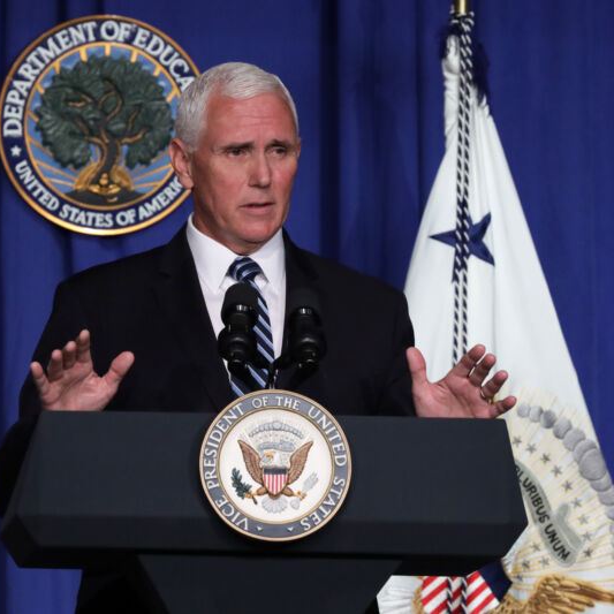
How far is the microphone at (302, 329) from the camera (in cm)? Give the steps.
Opposite edges: (305, 287), (305, 372)
Actual span parallel to the image plane ≈ 10.6 cm
Span in the image = 372 − 287 = 85 px
Focal length ≈ 9430 px
Distance = focal length × actual span ÷ span in the image = 9430 × 10.6 ÷ 85 = 1176.0 cm
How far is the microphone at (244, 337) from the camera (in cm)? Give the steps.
Opposite edges: (234, 283), (243, 380)
Actual span parallel to the image plane ≈ 12.2 cm
Span in the image = √((243 − 234)² + (380 − 283)²) = 97 px
Distance = focal length × actual span ÷ span in the image = 9430 × 12.2 ÷ 97 = 1186.0 cm
